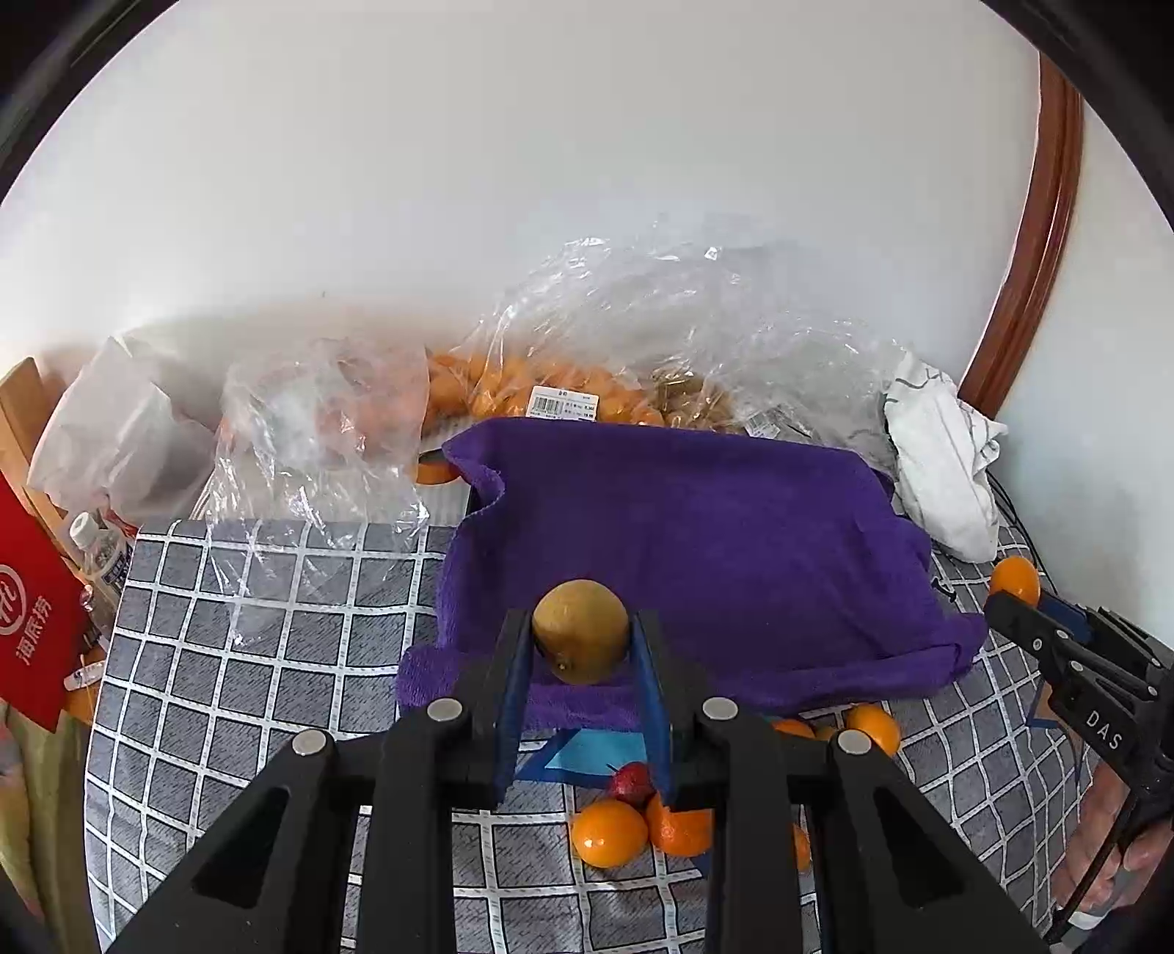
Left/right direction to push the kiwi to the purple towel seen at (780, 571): right.
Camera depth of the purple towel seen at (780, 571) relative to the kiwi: farther.
